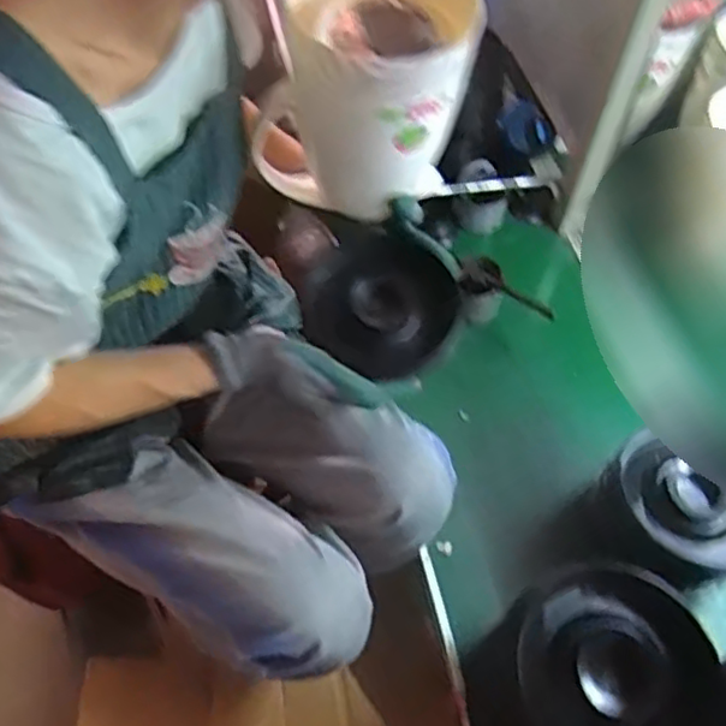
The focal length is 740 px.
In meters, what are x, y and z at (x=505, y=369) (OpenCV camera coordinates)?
(0.185, 0.009, 0.958)

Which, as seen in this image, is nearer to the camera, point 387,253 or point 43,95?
point 43,95

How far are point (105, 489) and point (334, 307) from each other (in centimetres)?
27.8

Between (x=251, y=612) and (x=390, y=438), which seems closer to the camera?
(x=251, y=612)

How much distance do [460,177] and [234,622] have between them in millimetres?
696

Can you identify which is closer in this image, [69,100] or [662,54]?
[69,100]

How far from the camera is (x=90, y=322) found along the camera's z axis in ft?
1.828

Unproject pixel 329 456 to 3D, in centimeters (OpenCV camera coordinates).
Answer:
(-3.2, 9.0, 71.2)

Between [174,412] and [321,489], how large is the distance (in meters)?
0.208

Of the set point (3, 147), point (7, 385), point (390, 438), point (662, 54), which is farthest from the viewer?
point (662, 54)

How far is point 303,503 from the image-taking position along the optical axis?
784 millimetres

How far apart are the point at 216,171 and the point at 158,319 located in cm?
16.3

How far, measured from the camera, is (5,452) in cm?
74.5

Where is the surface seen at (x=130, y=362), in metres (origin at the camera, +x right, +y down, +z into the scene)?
(-0.195, -0.001, 0.618)

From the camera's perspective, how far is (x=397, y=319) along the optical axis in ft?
2.327

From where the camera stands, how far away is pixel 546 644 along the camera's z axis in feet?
1.874

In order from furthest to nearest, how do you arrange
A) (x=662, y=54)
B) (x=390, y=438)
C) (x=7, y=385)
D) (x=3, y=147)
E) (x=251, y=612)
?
(x=662, y=54) → (x=390, y=438) → (x=251, y=612) → (x=7, y=385) → (x=3, y=147)

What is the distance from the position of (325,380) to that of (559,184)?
0.617m

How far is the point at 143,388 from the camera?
621 millimetres

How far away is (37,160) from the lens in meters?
0.441

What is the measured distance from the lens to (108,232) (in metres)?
0.512

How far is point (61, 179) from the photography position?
1.498 feet

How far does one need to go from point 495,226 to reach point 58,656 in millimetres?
1271
